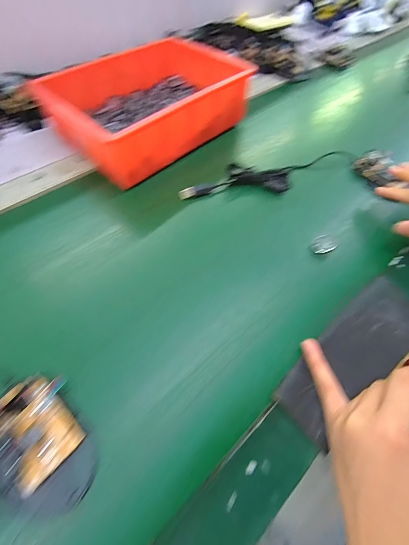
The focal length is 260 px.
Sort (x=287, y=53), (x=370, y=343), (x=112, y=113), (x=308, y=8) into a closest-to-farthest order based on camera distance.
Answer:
(x=370, y=343) → (x=112, y=113) → (x=287, y=53) → (x=308, y=8)

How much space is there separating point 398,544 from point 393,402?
0.082m

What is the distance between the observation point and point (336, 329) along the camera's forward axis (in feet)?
0.910

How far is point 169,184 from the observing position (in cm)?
39.7

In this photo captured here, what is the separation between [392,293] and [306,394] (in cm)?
15.1

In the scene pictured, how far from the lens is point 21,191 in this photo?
1.206ft

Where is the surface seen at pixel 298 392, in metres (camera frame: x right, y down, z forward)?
(0.089, 0.114, 0.246)

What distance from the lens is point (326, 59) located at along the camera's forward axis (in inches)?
24.86

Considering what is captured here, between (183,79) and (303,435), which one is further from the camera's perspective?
(183,79)

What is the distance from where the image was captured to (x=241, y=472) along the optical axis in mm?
217

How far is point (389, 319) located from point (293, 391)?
133 millimetres

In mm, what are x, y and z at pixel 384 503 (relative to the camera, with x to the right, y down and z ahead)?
(117, 150, 168)

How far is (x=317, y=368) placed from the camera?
0.251 meters

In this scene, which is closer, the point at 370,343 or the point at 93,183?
the point at 370,343

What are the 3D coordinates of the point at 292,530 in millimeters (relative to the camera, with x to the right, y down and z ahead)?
(107, 312, 313)

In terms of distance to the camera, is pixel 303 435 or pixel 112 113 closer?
pixel 303 435

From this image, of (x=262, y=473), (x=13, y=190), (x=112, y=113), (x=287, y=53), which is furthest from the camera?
(x=287, y=53)

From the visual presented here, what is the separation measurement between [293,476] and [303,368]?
8.8cm

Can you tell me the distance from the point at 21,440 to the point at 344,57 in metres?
0.919

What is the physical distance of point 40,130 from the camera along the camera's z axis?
0.451 m

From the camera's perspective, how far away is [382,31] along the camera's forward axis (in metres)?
0.740

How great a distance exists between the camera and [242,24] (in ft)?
2.282

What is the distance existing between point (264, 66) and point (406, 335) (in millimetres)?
612
